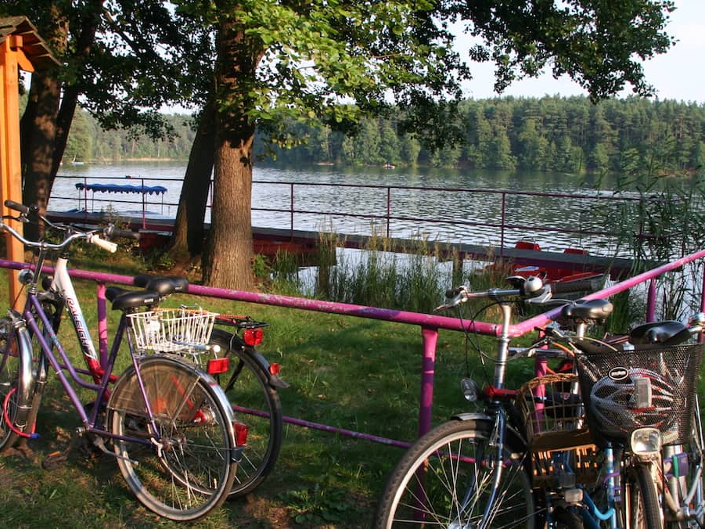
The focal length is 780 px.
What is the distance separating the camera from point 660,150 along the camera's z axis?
8.73 meters

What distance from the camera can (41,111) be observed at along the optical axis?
1288 centimetres

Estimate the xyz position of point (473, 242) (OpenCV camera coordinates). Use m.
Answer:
(2.36, -0.42, 15.06)

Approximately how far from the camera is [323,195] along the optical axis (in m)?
37.7

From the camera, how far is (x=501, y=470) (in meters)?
2.50

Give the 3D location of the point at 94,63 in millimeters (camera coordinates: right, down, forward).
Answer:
(-3839, -2985, 11620)

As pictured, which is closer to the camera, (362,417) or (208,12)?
(362,417)

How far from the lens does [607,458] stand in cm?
239

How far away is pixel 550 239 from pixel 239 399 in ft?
38.9

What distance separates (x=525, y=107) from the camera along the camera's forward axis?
59.8m

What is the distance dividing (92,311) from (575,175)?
6.38m

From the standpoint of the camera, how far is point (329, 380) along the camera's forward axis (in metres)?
5.42

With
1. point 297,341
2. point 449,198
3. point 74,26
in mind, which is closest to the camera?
point 297,341

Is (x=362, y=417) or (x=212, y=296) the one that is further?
(x=362, y=417)

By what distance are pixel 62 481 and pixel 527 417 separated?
2255mm

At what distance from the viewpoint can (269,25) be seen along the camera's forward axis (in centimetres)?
758

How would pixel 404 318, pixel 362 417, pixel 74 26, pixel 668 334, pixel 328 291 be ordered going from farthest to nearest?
pixel 74 26
pixel 328 291
pixel 362 417
pixel 404 318
pixel 668 334

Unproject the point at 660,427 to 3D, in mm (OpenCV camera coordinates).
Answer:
(897, 476, 2255)

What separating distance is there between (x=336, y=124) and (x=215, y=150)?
8.13 feet

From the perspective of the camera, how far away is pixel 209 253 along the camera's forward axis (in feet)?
32.8

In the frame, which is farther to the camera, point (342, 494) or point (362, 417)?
point (362, 417)

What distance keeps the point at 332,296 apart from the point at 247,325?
674 centimetres

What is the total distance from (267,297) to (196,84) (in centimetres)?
768
